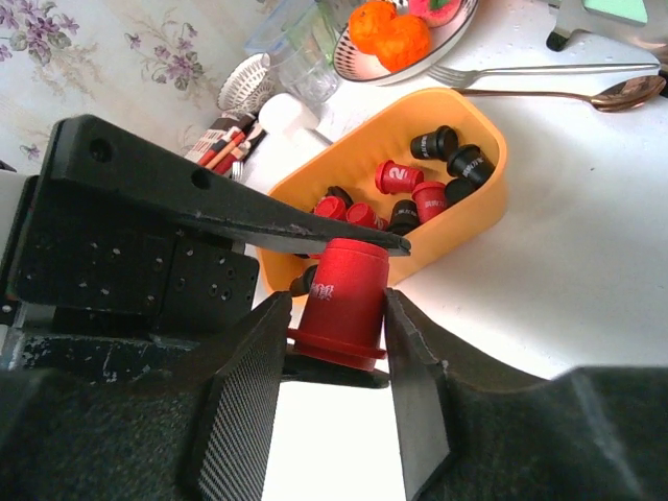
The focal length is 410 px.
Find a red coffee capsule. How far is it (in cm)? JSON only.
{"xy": [337, 331], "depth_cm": 13.8}
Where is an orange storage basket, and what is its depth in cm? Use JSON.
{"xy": [347, 166], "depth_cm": 44.8}
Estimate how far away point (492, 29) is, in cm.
49.6
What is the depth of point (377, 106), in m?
0.535
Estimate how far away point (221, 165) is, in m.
0.626
